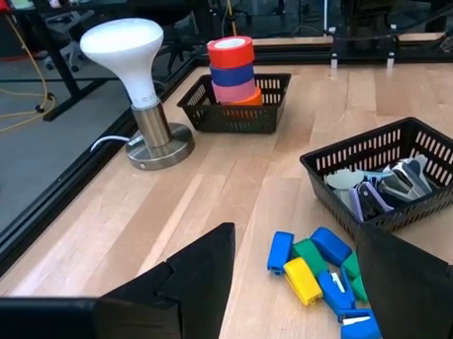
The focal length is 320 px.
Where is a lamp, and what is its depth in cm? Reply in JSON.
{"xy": [120, 43], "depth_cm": 35.4}
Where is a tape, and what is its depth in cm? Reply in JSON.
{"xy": [229, 49], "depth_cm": 42.0}
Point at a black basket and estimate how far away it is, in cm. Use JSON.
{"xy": [406, 138], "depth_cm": 39.1}
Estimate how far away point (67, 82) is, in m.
2.79
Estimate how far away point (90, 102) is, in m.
2.81
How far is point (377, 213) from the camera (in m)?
0.31
